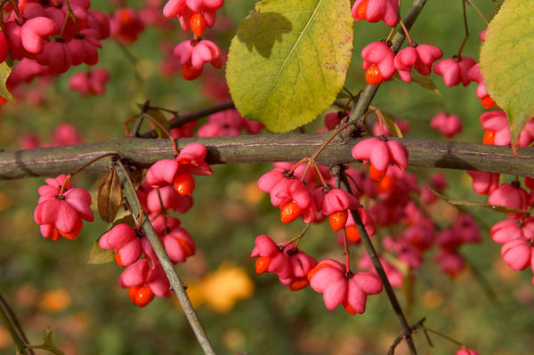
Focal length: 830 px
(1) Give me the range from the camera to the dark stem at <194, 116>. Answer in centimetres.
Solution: 23 centimetres.
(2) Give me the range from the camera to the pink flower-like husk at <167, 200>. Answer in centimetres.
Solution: 22 centimetres.
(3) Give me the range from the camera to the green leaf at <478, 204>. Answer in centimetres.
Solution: 18 centimetres.
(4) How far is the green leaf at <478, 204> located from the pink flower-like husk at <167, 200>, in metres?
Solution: 0.08 metres.
